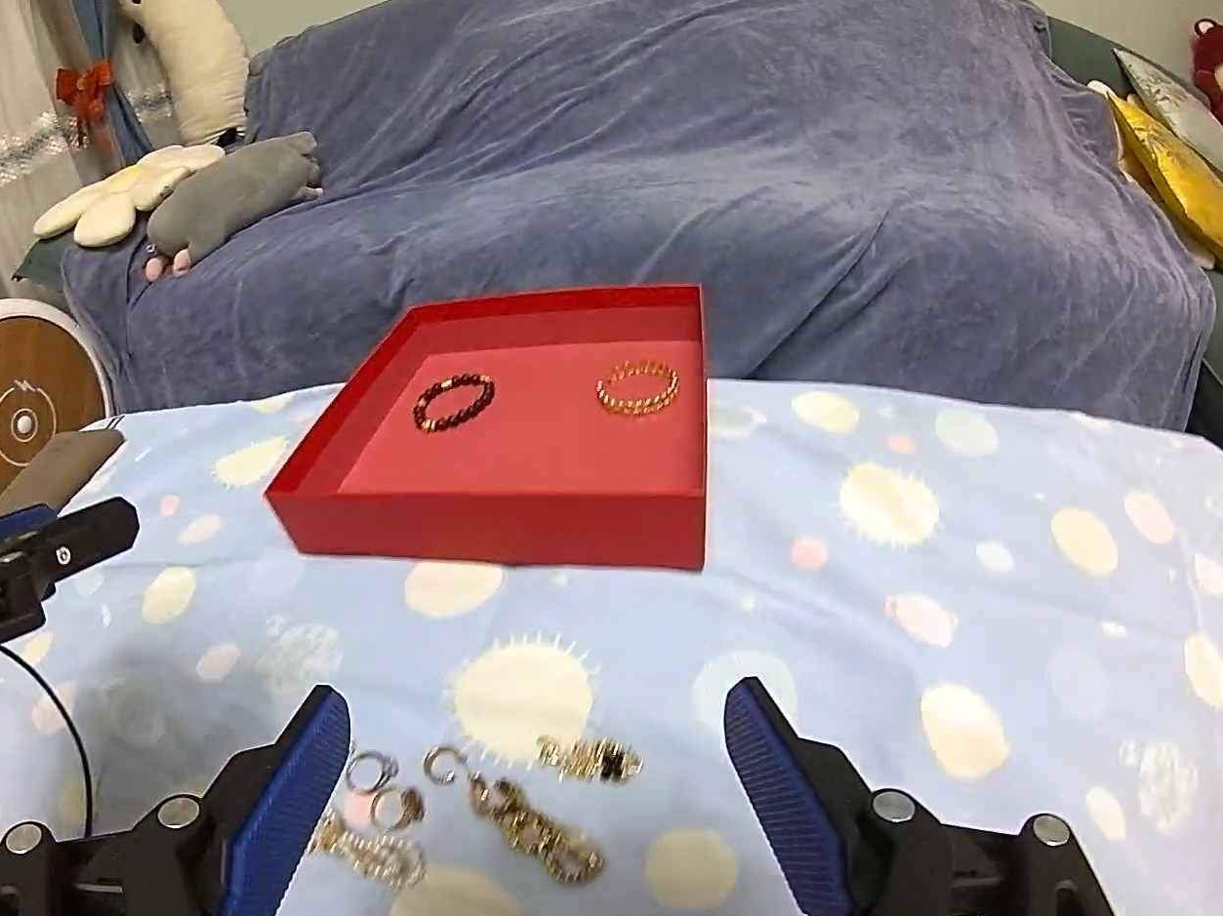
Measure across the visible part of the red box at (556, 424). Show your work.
Real span ≈ 25.1 cm
Endpoints: (315, 421), (705, 427)
Span in the image = √((705 - 315)² + (427 - 421)²) = 390 px
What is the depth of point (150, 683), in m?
0.291
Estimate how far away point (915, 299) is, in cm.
64.4
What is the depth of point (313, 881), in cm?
20.4
